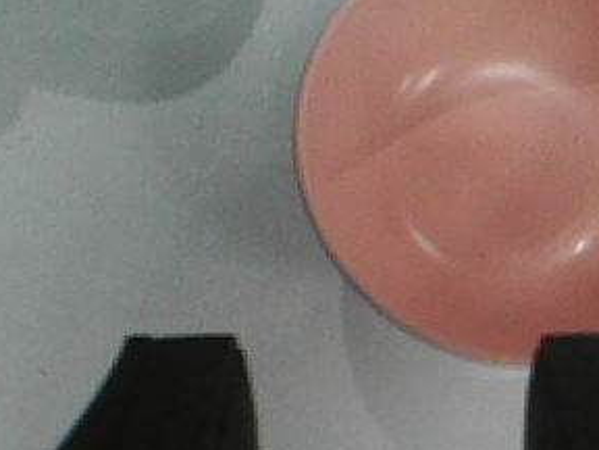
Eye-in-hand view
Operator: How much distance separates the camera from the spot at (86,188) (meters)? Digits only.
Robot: 0.355
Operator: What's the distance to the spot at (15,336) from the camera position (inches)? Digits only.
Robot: 13.7
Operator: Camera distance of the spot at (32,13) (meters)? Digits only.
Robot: 0.368
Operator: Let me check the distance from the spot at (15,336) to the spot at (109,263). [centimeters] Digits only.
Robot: 3.7
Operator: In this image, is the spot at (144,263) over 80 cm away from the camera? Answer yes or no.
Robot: No
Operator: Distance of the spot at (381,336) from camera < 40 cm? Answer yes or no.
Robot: Yes
